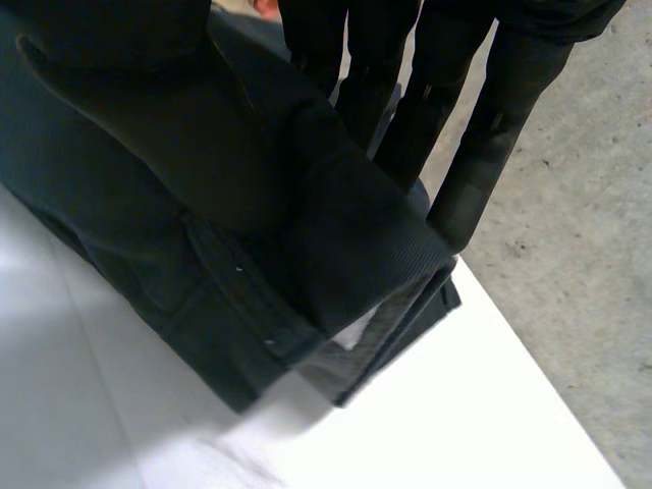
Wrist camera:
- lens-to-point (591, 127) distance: 51.1 cm
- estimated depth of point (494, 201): 58.5 cm
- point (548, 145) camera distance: 54.1 cm
